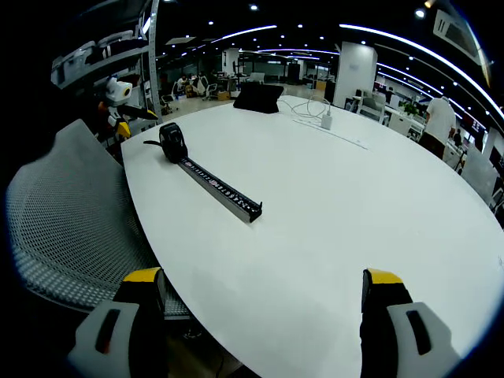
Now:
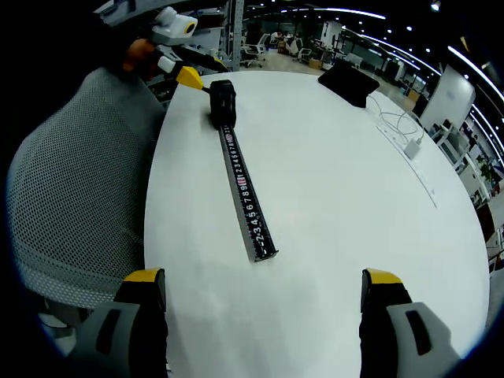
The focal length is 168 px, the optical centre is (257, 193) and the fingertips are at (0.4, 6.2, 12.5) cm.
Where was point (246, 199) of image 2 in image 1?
[222, 190]
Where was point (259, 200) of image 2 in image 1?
[233, 187]
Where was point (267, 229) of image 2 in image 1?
[248, 198]
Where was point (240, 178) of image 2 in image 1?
[211, 181]
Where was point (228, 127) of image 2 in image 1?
[184, 158]
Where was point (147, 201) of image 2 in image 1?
[142, 224]
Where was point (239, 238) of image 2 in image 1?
[228, 214]
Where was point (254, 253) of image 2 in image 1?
[247, 216]
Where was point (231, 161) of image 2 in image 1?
[199, 176]
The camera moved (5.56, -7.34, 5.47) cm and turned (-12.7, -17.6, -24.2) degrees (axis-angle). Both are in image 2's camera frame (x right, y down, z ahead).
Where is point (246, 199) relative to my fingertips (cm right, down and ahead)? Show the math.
Same point in image 1: (222, 190)
Lens distortion: small
Corrected for the turn = (222, 190) rotated by (12.7, 17.6, 24.2) degrees = (285, 149)
Parallax in y = 149 − 199 = -50 px
Pixels from centre = 149 − 193 = -44 px
Depth = (focal length × move down − pixels from centre × move ahead) ÷ parallax = (168 × (-7.34) − (-44) × 5.47) ÷ (-50) = (-1233.12 − (-240.68)) ÷ (-50) = -992.44 ÷ (-50) = 19.8 cm
Right of the camera = (x − centre x) × depth ÷ focal length = (246 − 257) × 19.8 ÷ 168 = -1.3 cm
Down from the camera = (y − centre y) × depth ÷ focal length = (199 − 193) × 19.8 ÷ 168 = 0.7 cm
Offset = (right, down, depth) − fingertips = (-1.3, 0.7, 19.8) − (0.4, 6.2, 12.5) = (-1.7, -5.5, 7.3) cm
Is that point where the fingertips would close? no
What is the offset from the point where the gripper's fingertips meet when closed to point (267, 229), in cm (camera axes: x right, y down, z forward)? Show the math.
Same point in image 1: (248, 198)
Lens distortion: small
Corrected for the turn = (248, 198) rotated by (12.7, 17.6, 24.2) degrees = (306, 168)
Parallax in y = 168 − 229 = -61 px
Pixels from centre = 168 − 193 = -25 px
Depth = (focal length × move down − pixels from centre × move ahead) ÷ parallax = (168 × (-7.34) − (-25) × 5.47) ÷ (-61) = (-1233.12 − (-136.75)) ÷ (-61) = -1096.37 ÷ (-61) = 18.0 cm
Right of the camera = (x − centre x) × depth ÷ focal length = (267 − 257) × 18.0 ÷ 168 = 1.1 cm
Down from the camera = (y − centre y) × depth ÷ focal length = (229 − 193) × 18.0 ÷ 168 = 3.9 cm
Offset = (right, down, depth) − fingertips = (1.1, 3.9, 18.0) − (0.4, 6.2, 12.5) = (0.7, -2.3, 5.5) cm
Is that point where the fingertips would close? no
